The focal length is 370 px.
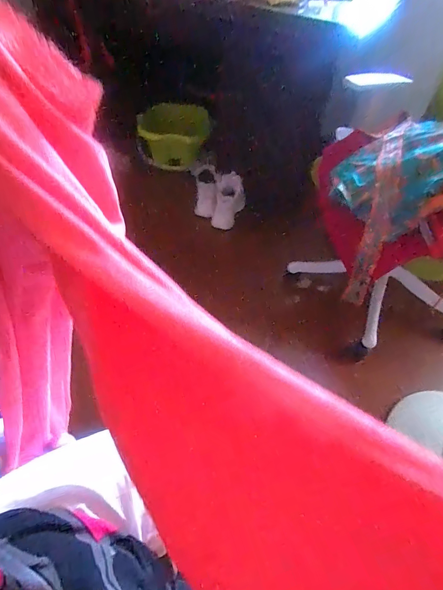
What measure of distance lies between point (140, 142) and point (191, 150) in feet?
0.751

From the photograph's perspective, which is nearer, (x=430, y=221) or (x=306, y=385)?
(x=306, y=385)

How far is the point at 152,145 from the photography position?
1.626 metres

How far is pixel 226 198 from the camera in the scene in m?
1.532

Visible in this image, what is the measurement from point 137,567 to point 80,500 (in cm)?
7.4

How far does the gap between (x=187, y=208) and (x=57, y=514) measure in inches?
54.69

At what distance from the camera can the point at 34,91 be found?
0.846ft

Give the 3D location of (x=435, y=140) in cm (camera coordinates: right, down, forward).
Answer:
(50.8, -37.0, 89.1)

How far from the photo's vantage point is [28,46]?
0.259 m

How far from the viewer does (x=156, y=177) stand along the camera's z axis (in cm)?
166.3

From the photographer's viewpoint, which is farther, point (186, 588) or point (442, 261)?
point (442, 261)

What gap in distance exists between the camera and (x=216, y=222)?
1.580m

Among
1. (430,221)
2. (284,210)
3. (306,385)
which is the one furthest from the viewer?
(284,210)

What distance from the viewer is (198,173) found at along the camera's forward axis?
5.178 feet

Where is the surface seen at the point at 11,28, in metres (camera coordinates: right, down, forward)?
(-0.151, -0.192, 0.251)

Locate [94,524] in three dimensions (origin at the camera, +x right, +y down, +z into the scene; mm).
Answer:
(-111, 199, 331)

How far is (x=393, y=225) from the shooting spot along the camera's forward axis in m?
0.886

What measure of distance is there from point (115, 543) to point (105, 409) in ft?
0.419

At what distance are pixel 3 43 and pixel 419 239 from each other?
0.880 meters

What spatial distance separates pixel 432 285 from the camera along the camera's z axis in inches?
39.61

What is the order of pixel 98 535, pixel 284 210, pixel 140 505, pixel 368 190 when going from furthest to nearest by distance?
pixel 284 210 > pixel 368 190 > pixel 140 505 > pixel 98 535

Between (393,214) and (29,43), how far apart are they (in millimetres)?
827
